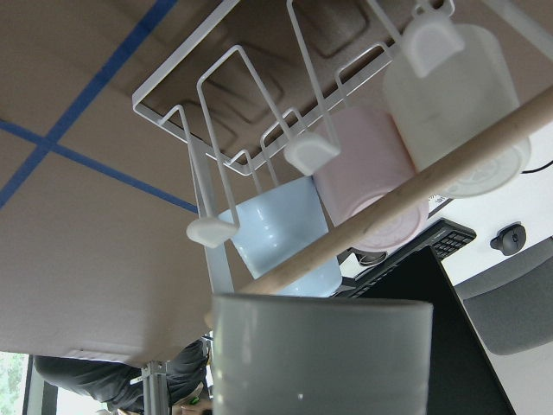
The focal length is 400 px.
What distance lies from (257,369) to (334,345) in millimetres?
23

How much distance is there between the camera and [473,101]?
21.1 centimetres

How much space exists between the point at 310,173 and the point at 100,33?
0.608 feet

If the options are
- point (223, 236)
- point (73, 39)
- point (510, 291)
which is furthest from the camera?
point (510, 291)

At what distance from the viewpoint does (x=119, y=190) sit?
15.15 inches

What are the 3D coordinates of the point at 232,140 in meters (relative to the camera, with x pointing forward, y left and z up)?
(0.371, 0.041, 0.061)

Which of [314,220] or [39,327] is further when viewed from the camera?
[39,327]

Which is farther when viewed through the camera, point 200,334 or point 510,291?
point 510,291

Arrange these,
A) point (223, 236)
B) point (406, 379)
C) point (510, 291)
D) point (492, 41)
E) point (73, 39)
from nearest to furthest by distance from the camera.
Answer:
point (406, 379) → point (223, 236) → point (492, 41) → point (73, 39) → point (510, 291)

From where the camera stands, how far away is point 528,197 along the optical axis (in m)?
0.83

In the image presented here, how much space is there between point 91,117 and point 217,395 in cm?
26.5

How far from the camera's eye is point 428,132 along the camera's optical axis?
0.22 meters

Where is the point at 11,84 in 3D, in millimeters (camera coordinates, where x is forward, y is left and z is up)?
(279, 187, 86)

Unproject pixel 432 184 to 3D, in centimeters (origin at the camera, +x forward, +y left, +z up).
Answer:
(19.3, -7.5, 1.0)

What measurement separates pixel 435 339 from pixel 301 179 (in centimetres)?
37.4

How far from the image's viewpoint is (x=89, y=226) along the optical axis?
16.28 inches

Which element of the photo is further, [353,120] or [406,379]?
[353,120]

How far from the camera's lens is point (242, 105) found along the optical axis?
34.2 centimetres

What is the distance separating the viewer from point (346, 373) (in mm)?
102

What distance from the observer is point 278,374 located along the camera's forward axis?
0.10m

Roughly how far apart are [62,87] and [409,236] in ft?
0.87

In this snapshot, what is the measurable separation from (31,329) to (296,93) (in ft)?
1.59

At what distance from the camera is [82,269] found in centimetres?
46.8
